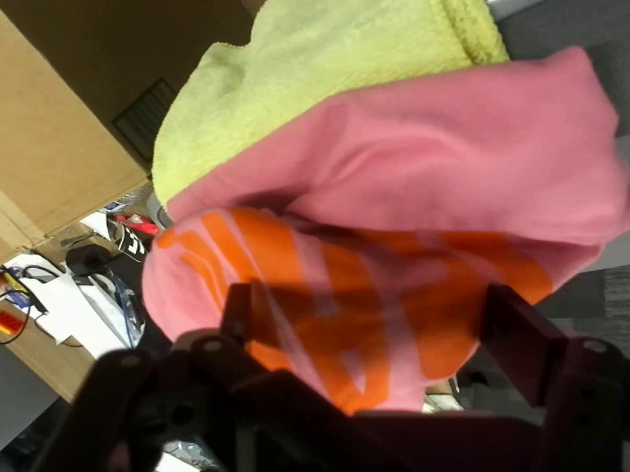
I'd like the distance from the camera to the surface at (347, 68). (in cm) 16.1 cm.
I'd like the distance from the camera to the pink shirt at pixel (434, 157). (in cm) 14.5 cm.
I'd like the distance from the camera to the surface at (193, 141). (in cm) 20.6 cm.
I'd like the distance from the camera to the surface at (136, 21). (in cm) 37.1 cm.
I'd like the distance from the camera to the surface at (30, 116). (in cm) 33.1 cm.
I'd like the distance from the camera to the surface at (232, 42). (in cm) 47.6 cm.
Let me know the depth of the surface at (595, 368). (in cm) 11.3 cm.
